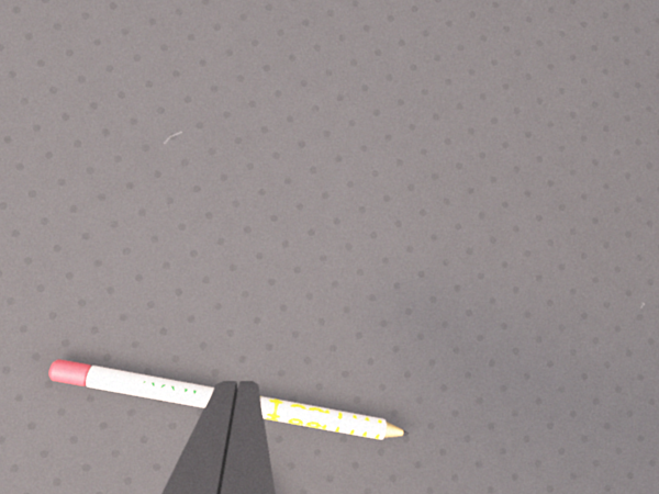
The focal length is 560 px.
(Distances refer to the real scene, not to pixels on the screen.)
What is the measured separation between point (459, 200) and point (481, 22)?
0.236ft

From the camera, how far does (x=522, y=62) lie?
0.729ft

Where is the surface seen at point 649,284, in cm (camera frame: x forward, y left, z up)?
(22.3, -12.8, -1.5)

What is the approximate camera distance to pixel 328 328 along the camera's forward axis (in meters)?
0.20

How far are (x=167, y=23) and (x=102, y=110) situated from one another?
40 mm

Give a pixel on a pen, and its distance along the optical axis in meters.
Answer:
(202,393), 0.190 meters

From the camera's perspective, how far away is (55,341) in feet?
0.63

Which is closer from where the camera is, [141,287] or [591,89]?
[141,287]

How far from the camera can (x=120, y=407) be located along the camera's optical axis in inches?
7.58

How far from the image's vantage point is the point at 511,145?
21.9 cm

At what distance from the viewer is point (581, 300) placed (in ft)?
0.72

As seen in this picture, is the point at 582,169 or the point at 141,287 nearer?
the point at 141,287

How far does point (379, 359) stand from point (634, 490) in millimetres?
113

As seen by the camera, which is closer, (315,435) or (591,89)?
(315,435)

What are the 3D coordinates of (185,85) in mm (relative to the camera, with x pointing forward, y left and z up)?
(204, 53, 59)

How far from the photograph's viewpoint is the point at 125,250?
19.7cm

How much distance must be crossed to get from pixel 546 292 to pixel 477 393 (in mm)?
48

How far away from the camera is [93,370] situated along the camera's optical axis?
0.612ft
